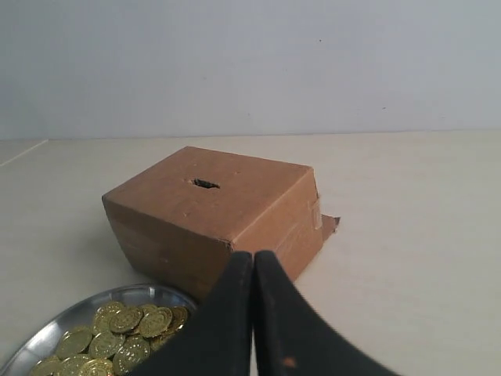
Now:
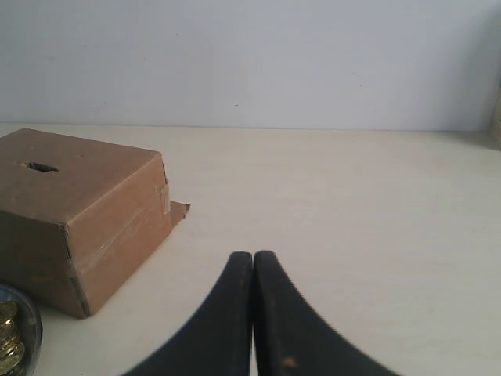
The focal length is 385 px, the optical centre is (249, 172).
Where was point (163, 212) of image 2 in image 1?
[315, 227]
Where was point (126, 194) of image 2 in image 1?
[282, 211]
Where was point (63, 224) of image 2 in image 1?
[229, 242]
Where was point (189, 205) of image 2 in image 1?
[338, 219]
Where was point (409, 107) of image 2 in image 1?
out of view
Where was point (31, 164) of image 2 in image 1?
[196, 181]
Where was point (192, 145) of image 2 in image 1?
[335, 153]
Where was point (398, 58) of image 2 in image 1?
out of view
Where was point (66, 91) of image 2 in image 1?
[215, 107]
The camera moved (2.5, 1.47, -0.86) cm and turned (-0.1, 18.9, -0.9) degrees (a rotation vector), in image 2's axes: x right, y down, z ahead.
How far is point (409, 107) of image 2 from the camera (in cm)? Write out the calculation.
Same point in image 1: out of view, so can't triangulate
Depth by eye ≈ 65.6 cm
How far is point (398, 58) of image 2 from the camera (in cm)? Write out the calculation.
Same point in image 1: out of view, so can't triangulate
Depth by eye ≈ 61.6 cm
